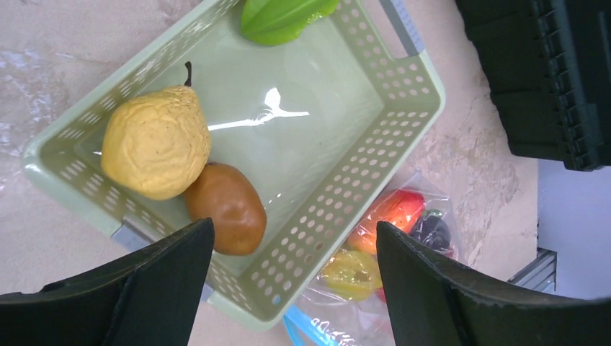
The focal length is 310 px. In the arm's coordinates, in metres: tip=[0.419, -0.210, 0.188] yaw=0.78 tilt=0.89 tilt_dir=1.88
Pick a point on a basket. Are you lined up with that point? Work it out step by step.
Basket: pixel (319, 160)
Going straight down, the gripper lands at: (230, 195)
Offset right in the image: about 0.119 m
Offset up in the image: about 0.025 m
Image right, in the arm's axes = (cos(yaw), sin(yaw)) = (cos(0.78), sin(0.78)) = (0.711, 0.703)
Image up, in the arm's axes = (-sin(yaw), cos(yaw)) = (-0.703, 0.711)
Move = offset right * image right + offset up * image up = 0.119 * (0.711, 0.703) + 0.025 * (-0.703, 0.711) = (0.067, 0.101) m
Target = tip + move = (0.419, -0.210) + (0.067, 0.101) = (0.486, -0.109) m
Length of the move = sqrt(0.067^2 + 0.101^2) = 0.121 m
Lined up (within 0.02 m)? 0.121 >= 0.02, so no
